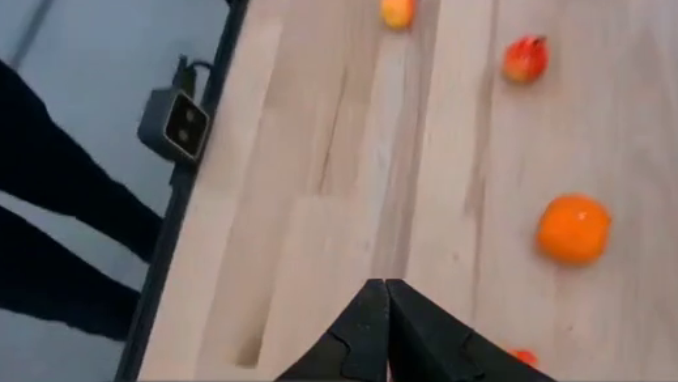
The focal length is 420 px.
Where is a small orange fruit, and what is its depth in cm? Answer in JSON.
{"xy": [572, 229], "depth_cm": 24.7}
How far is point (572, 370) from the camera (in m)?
0.25
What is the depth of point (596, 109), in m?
0.30
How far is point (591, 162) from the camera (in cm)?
28.5
